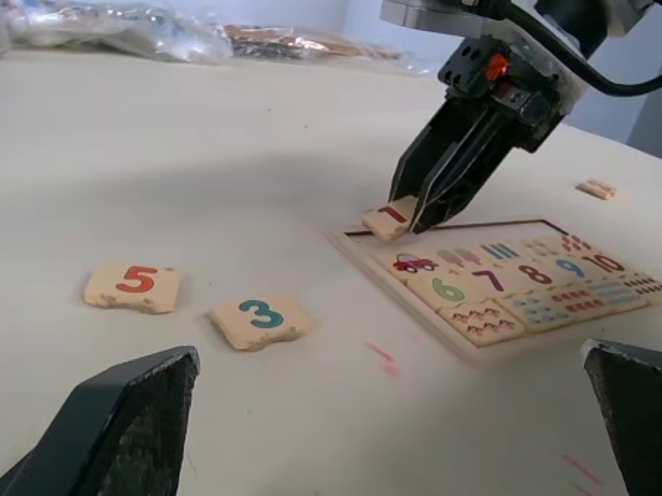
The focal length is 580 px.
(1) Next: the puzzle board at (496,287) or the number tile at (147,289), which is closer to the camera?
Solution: Going with the number tile.
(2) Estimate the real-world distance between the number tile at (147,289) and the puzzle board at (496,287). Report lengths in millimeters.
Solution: Estimated: 178 mm.
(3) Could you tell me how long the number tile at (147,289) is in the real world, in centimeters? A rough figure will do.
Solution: It's 4 cm long.
